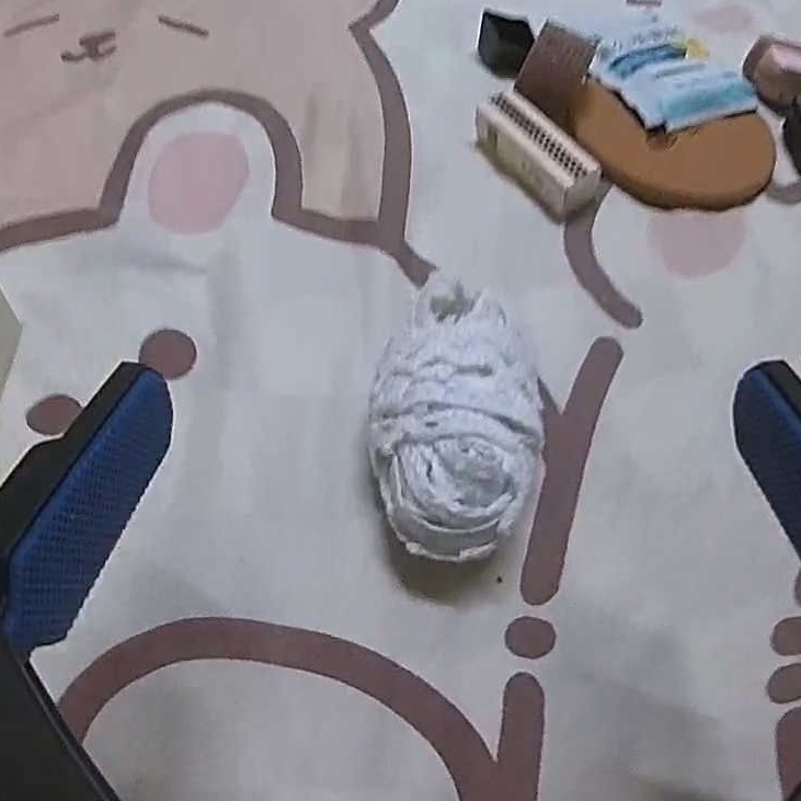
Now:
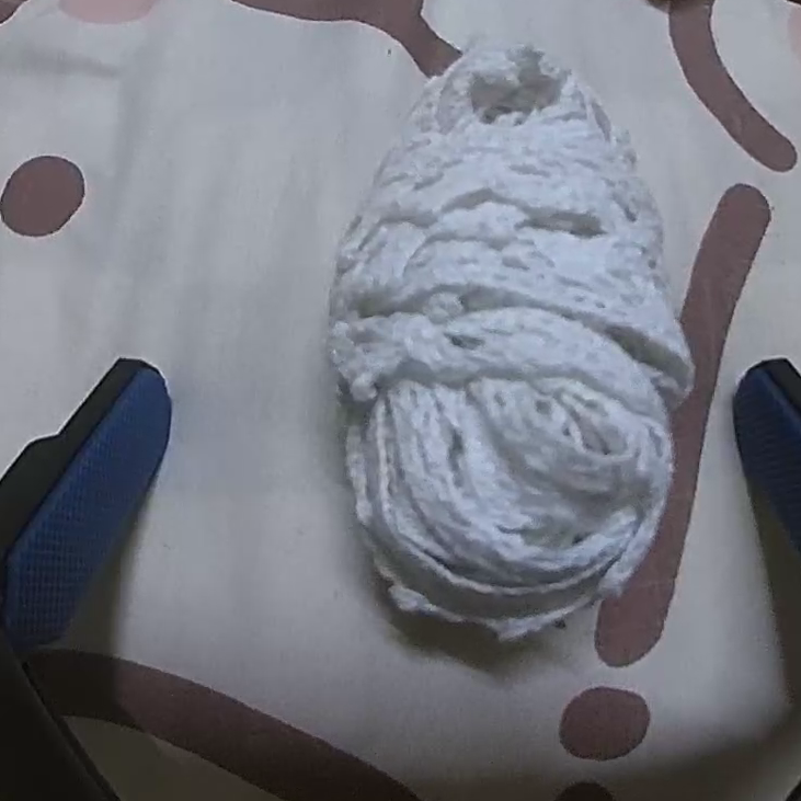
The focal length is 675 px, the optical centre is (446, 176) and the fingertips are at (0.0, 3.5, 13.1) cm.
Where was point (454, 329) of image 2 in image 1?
[426, 420]
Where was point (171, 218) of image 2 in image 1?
[260, 367]
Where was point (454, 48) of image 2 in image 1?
[426, 262]
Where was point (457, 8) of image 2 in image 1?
[427, 231]
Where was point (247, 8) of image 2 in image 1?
[289, 227]
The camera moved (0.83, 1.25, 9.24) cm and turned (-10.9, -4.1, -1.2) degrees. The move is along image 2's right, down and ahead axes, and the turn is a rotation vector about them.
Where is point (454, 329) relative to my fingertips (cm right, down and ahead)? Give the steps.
In image 1: (426, 420)
Lens distortion: too large to triangulate
Depth ≈ 7.6 cm
Right of the camera = (x − centre x) × depth ÷ focal length = (454 − 446) × 7.6 ÷ 675 = 0.1 cm
Down from the camera = (y − centre y) × depth ÷ focal length = (329 − 176) × 7.6 ÷ 675 = 1.7 cm
Offset = (right, down, depth) − fingertips = (0.1, 1.7, 7.6) − (0.0, 3.5, 13.1) = (0.1, -1.8, -5.5) cm
Would closing now pinch that exact spot? no
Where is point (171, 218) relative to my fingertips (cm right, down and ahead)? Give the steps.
In image 1: (260, 367)
Lens distortion: large, but it has little effect on this depth
With the camera's turn undone = (260, 367) rotated by (10.9, 4.1, 1.2) degrees = (314, 229)
Disparity in x = 314 − 171 = 143 px
Pixels from centre = 314 − 446 = -132 px
Depth = (focal length × move right − pixels from centre × move ahead) ÷ disparity = (675 × 0.83 − (-132) × 9.24) ÷ 143 = (560.25 − (-1219.68)) ÷ 143 = 1779.93 ÷ 143 = 12.4 cm
Right of the camera ≈ -5.4 cm
Down from the camera ≈ 0.8 cm
Offset = (right, down, depth) − fingertips = (-5.4, 0.8, 12.4) − (0.0, 3.5, 13.1) = (-5.4, -2.7, -0.7) cm
Would closing now pinch that exact spot? no
